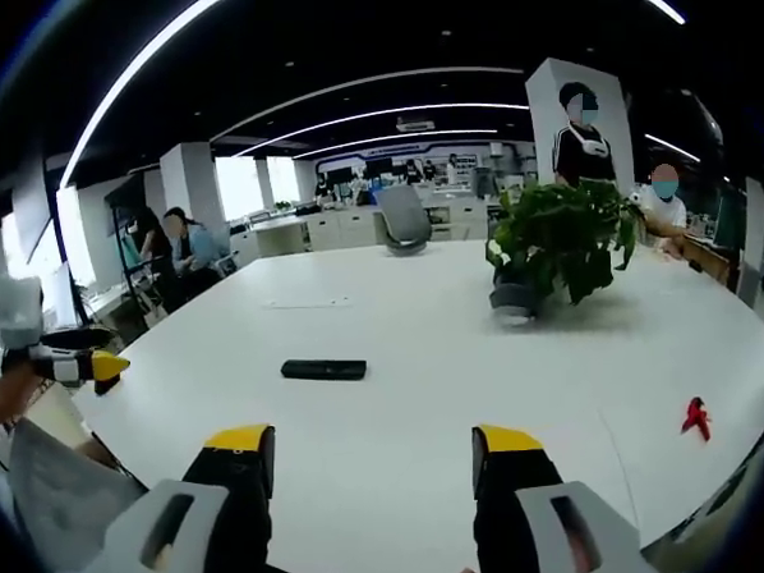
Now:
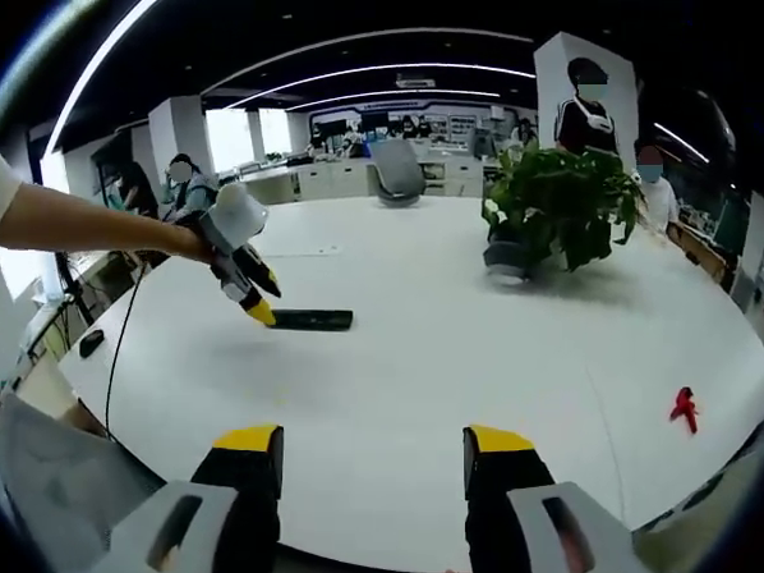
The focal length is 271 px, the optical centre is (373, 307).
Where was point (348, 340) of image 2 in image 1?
[361, 388]
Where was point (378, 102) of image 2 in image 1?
[382, 148]
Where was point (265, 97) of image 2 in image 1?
[272, 145]
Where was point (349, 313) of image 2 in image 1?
[362, 363]
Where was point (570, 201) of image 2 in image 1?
[568, 235]
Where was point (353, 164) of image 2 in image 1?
[360, 212]
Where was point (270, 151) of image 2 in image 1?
[279, 200]
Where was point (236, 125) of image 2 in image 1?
[245, 173]
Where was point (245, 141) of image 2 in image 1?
[255, 189]
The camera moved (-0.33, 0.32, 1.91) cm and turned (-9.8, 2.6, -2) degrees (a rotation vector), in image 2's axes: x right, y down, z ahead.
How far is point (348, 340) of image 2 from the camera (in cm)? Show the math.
Same point in image 1: (361, 388)
Lens distortion: small
Corrected for the turn = (361, 388) rotated by (9.8, -2.6, 2) degrees = (347, 339)
Shift in x = 347 - 348 = -1 px, too small to triangulate
Estimated depth ≈ 38.9 cm
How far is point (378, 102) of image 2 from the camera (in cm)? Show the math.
Same point in image 1: (382, 148)
Lens distortion: too large to triangulate
Estimated depth ≈ 424.1 cm
